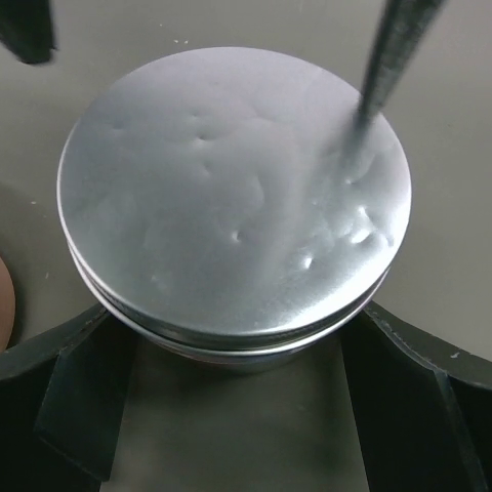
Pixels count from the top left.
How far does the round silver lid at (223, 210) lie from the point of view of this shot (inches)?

roughly 3.4 in

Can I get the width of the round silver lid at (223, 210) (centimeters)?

roughly 7.7 cm

